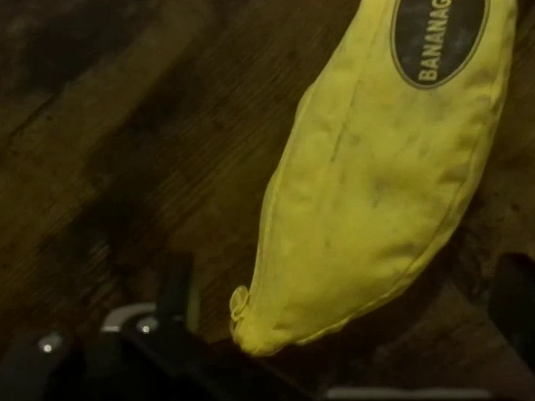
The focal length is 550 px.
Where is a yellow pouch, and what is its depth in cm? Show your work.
Pixel: (375, 183)
Endpoints: (293, 125), (473, 194)
Span in the image = sqrt((473 - 293)**2 + (194 - 125)**2) = 193 px
Physical span ~ 7.6 cm
Distance = focal length * physical span / span in the image = 550 * 7.6 / 193 = 21.7 cm
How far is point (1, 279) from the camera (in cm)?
26.1
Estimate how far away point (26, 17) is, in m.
0.239
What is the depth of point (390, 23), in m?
0.202
